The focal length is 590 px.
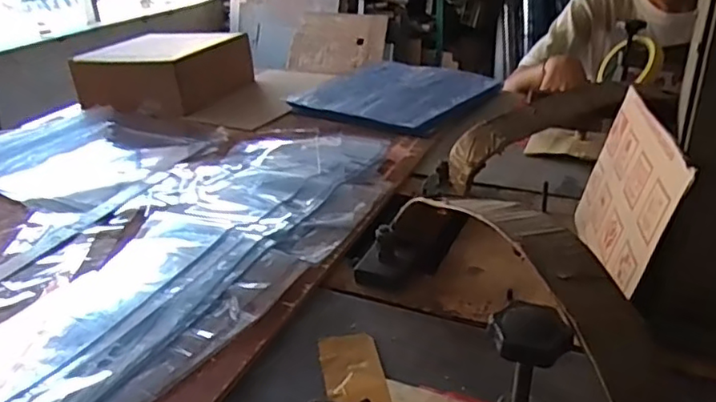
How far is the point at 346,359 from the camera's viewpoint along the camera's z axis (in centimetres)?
50.4

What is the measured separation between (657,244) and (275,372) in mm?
320

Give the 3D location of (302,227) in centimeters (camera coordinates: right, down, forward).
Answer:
(-6.6, 3.2, 69.8)

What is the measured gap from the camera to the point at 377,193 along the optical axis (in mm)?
768

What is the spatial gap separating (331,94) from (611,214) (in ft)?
2.141

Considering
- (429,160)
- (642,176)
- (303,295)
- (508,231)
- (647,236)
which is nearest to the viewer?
(508,231)

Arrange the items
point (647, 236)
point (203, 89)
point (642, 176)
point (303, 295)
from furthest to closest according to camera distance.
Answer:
point (203, 89)
point (303, 295)
point (642, 176)
point (647, 236)

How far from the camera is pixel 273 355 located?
50.7 cm

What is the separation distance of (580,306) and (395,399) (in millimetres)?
169

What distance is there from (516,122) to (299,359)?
38.4 centimetres

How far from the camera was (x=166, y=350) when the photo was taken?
50.8 centimetres

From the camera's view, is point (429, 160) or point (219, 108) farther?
point (219, 108)

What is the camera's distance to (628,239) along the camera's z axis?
0.516m

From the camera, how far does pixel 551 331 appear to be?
0.857 ft

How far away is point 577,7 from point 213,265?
1.001m

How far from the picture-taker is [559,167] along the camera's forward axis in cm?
84.5

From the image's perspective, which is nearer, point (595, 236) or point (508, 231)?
point (508, 231)

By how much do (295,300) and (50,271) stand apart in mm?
282

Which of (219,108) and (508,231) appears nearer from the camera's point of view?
(508,231)

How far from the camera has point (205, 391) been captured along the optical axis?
0.474 metres

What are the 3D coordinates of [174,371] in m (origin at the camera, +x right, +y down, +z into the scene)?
(-0.152, 0.141, 0.490)

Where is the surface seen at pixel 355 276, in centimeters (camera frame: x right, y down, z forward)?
(-0.3, 7.9, 61.5)

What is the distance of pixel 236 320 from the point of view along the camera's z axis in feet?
1.786
